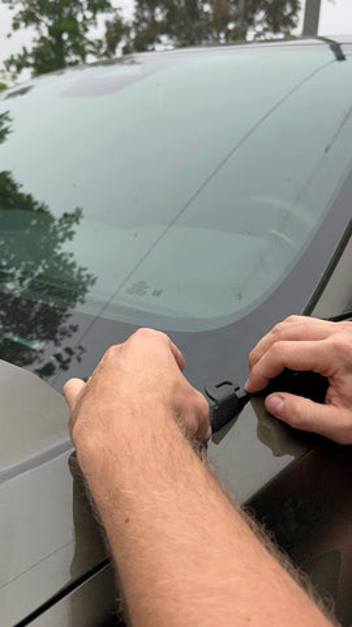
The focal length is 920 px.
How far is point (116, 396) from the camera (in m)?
0.73
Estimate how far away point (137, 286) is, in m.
0.93
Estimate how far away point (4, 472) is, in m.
0.69
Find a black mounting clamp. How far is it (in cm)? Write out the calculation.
Pixel: (224, 402)
Edges: (214, 433), (232, 383)
Apparent span = √((232 - 214)² + (433 - 383)²) = 53 px
Physical span ≈ 4.5 cm
Depth = focal length × physical span / apparent span = 920 × 4.5 / 53 = 78.1 cm
